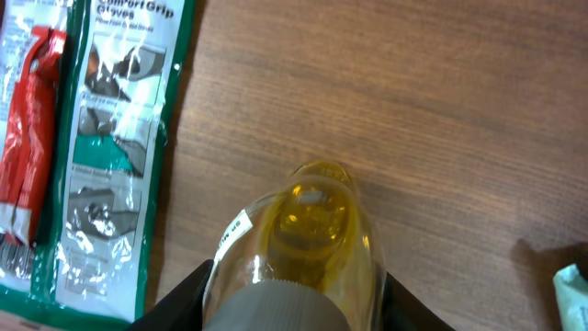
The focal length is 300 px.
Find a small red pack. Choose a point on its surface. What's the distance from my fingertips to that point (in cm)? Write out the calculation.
Where the fingertips would meet: at (290, 274), depth ≈ 9.5 cm
Small red pack: at (25, 162), depth ≈ 19.7 cm
Ahead = object depth − fingertip depth = 19.7 − 9.5 = 10.2 cm
Right of the fingertips ≈ -17.7 cm
Down from the fingertips ≈ -3.7 cm
Straight-line distance = √(ahead² + right² + down²) = √(10.2² + (-17.7)² + (-3.7)²) = 20.8 cm
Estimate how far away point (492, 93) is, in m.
0.177
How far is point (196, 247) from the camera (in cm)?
20.9
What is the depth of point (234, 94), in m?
0.196
